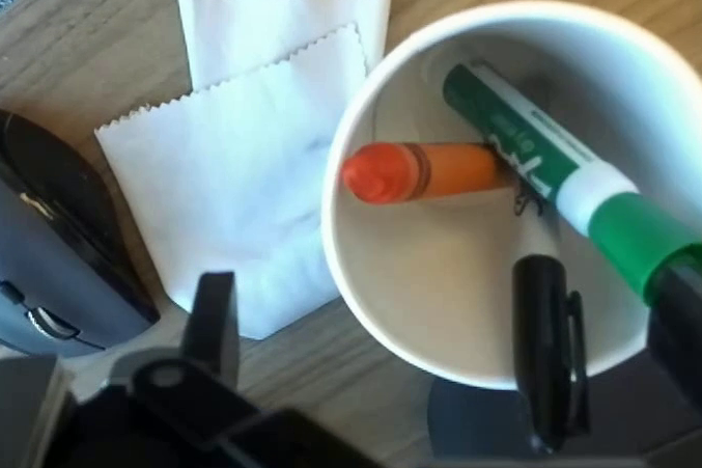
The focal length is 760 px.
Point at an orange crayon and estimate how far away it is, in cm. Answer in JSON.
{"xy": [396, 172], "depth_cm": 18.1}
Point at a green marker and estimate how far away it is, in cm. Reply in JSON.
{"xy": [640, 237], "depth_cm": 16.5}
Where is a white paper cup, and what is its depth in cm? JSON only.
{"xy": [423, 255], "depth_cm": 22.3}
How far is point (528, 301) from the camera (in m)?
0.18
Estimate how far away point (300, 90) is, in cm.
26.5
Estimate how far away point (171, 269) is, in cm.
29.4
